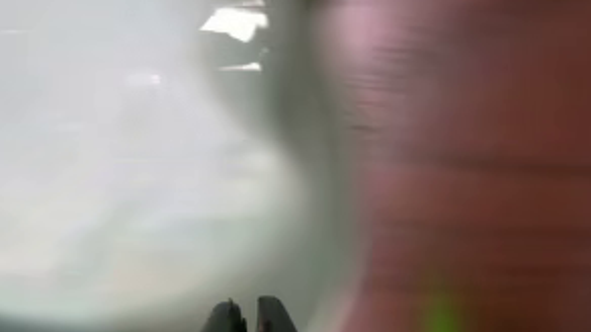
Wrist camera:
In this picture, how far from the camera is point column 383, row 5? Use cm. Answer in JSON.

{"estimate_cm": 11.6}

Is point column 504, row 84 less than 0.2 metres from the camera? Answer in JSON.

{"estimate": true}

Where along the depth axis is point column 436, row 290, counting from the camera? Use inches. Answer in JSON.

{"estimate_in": 7.1}

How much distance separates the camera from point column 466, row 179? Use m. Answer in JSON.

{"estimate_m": 0.148}

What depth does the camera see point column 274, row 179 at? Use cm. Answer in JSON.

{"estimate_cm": 14.4}

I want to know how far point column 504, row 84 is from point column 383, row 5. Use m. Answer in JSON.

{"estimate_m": 0.030}

